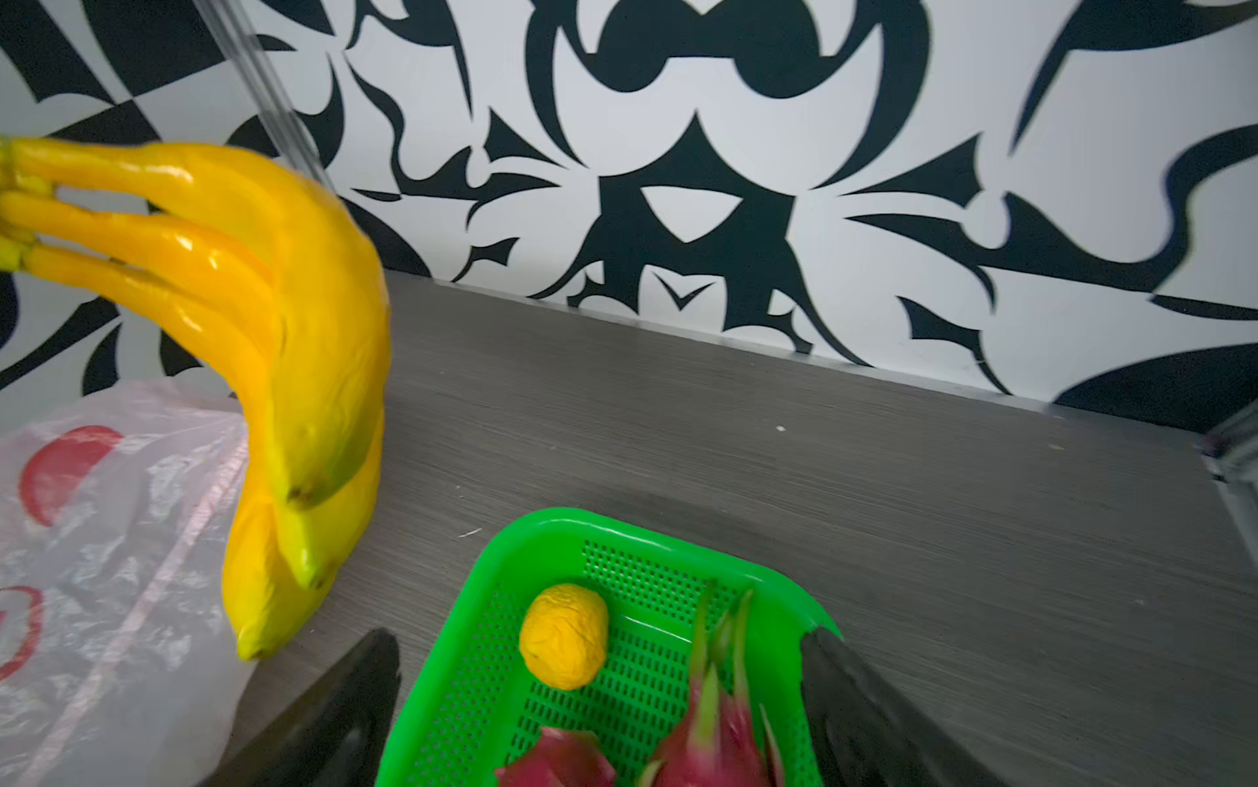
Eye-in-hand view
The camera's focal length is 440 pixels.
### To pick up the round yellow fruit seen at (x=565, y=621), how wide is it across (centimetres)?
about 7 cm

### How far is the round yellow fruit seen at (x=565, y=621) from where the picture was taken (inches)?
about 13 in

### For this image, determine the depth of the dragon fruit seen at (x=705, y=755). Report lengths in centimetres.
about 26 cm

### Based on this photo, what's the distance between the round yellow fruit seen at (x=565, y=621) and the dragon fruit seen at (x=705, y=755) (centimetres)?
about 12 cm

